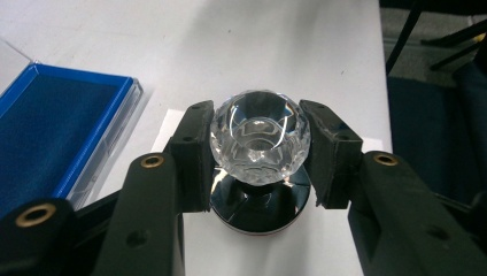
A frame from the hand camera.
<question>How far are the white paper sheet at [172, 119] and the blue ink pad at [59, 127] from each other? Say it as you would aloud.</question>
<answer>Seven centimetres</answer>
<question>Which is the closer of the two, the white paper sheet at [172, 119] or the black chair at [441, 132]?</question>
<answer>The white paper sheet</answer>
